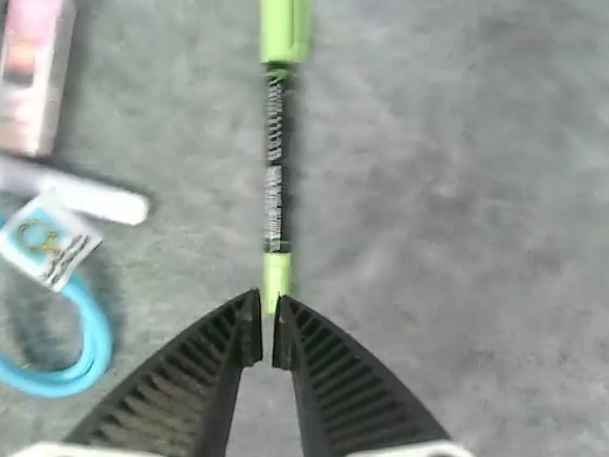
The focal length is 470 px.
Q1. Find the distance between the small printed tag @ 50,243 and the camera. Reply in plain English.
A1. From the viewpoint of this photo, the small printed tag @ 50,243 is 18.0 cm away.

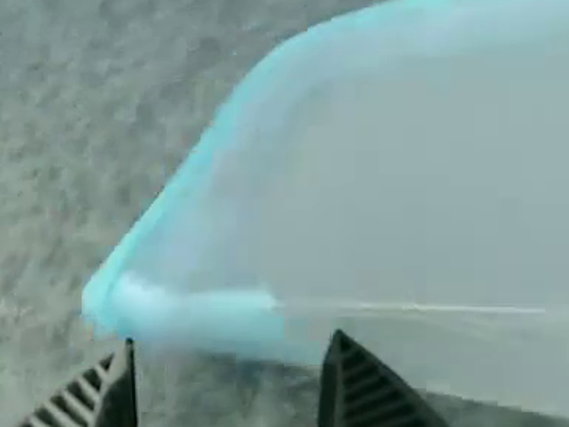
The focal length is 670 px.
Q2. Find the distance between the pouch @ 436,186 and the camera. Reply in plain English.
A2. From the viewpoint of this photo, the pouch @ 436,186 is 18.1 cm away.

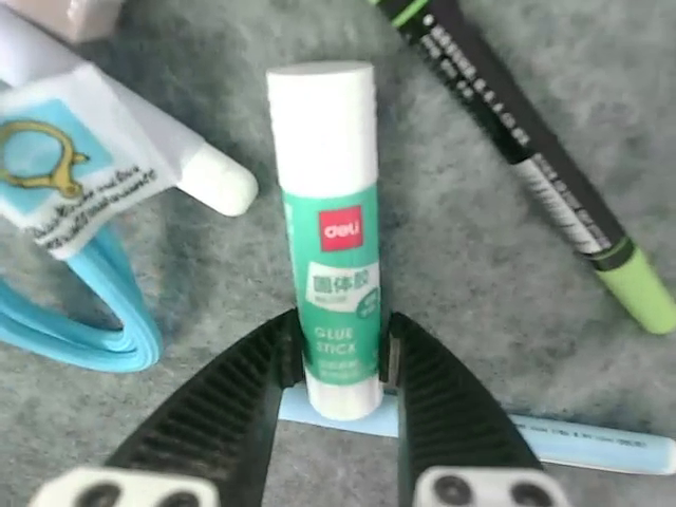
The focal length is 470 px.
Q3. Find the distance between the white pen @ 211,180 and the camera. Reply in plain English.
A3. From the viewpoint of this photo, the white pen @ 211,180 is 10.4 cm away.

